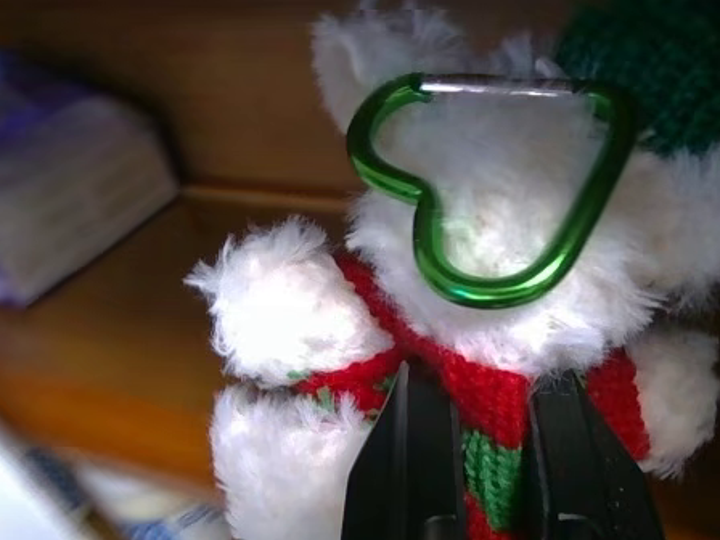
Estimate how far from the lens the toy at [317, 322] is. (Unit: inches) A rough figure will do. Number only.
4
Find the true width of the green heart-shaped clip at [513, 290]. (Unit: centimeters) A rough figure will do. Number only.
3
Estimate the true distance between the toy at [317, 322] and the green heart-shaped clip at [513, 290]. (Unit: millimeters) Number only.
35
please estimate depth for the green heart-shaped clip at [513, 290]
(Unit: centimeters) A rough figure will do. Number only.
8
